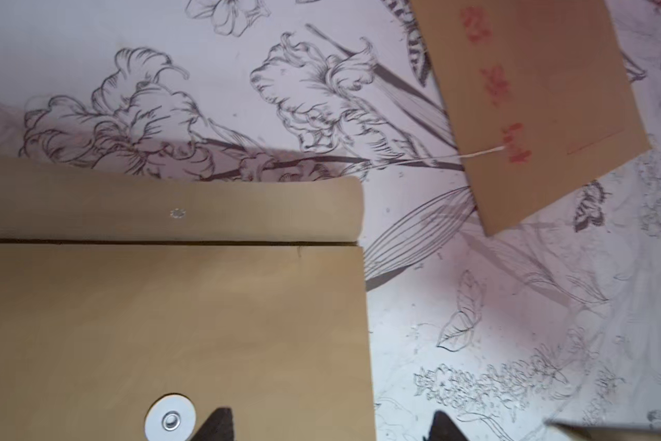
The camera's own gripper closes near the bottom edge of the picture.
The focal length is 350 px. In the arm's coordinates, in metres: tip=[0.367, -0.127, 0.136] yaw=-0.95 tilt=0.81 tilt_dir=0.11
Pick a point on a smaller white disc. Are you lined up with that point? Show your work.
Smaller white disc: pixel (170, 421)
Going straight down, the gripper lands at: (238, 371)
Gap right in the image ≈ -0.033 m
Gap up in the image ≈ -0.021 m
Image right, in the arm's axes = (cos(yaw), sin(yaw)) = (cos(-0.95), sin(-0.95)) = (0.582, -0.813)
Image up, in the arm's axes = (-sin(yaw), cos(yaw)) = (0.813, 0.582)
Move = gap right · image right + gap up · image up = -0.033 · (0.582, -0.813) + (-0.021) · (0.813, 0.582) = (-0.036, 0.015) m
Target = tip + move = (0.367, -0.127) + (-0.036, 0.015) = (0.331, -0.112) m
Length of the move = √((-0.036)² + 0.015²) = 0.039 m
Lined up (within 0.02 m)? 0.039 ≥ 0.02, so no
